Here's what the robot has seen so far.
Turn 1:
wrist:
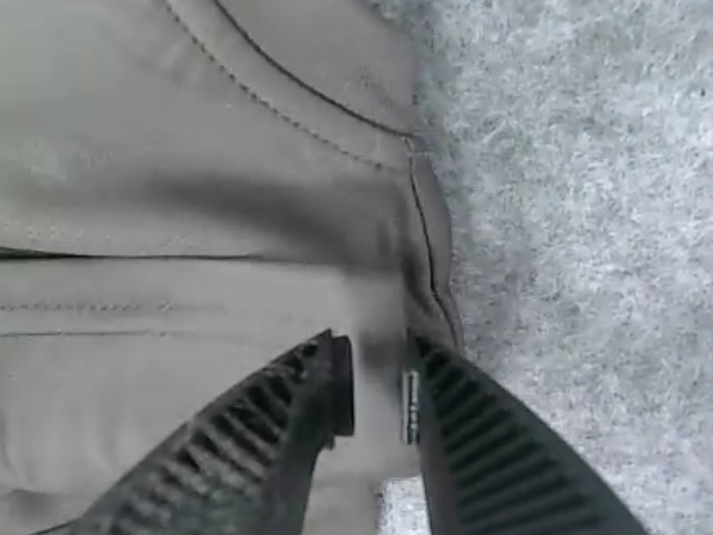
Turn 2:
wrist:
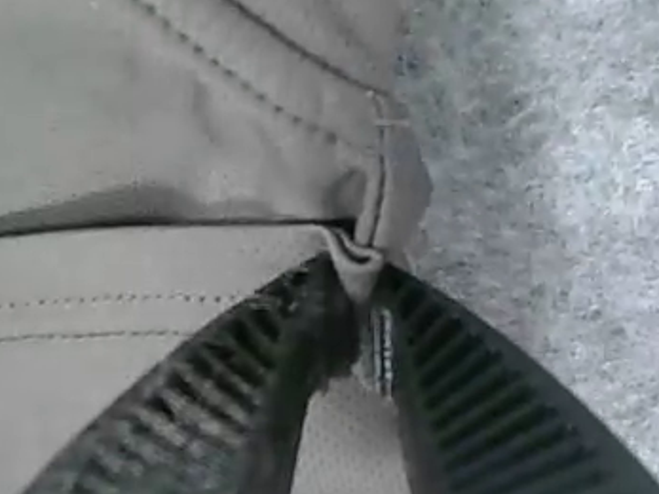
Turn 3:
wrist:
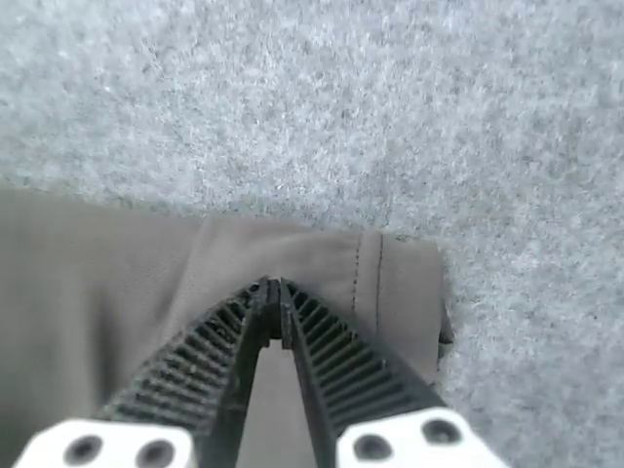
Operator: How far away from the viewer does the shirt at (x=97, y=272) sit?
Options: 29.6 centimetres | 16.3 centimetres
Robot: 16.3 centimetres
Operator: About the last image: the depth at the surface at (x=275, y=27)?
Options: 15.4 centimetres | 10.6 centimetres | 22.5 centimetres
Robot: 15.4 centimetres
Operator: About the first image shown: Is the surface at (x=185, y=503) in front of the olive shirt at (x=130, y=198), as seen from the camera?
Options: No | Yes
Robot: Yes
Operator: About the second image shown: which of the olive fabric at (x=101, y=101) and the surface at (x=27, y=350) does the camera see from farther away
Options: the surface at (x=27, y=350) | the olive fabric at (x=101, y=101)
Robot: the surface at (x=27, y=350)
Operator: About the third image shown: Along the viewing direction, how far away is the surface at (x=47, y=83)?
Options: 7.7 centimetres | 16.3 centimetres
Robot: 16.3 centimetres
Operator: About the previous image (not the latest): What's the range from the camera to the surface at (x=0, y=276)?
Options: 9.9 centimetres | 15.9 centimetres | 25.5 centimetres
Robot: 15.9 centimetres
